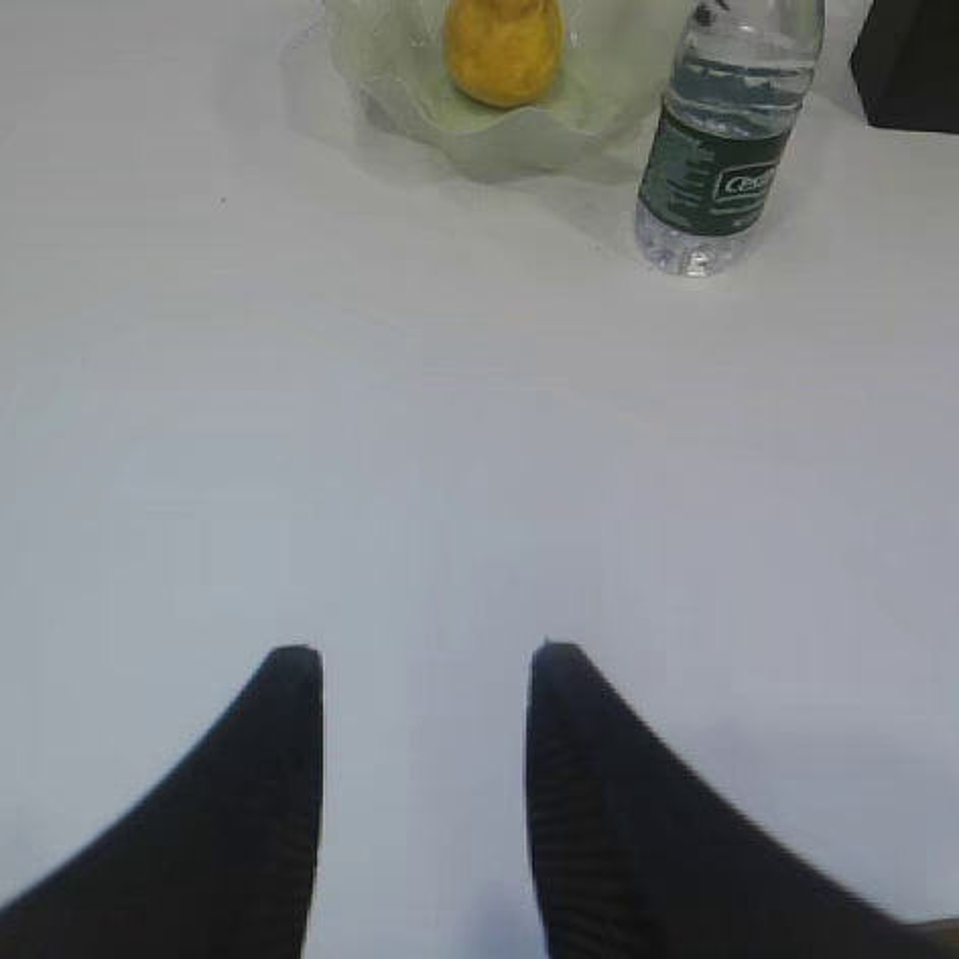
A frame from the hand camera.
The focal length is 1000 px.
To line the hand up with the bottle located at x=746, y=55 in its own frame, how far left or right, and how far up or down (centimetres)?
Right 13.5 centimetres; up 7.8 centimetres
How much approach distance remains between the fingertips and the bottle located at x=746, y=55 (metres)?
Around 0.344 metres
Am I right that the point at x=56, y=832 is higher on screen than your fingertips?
No
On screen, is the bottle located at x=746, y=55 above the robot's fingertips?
Yes
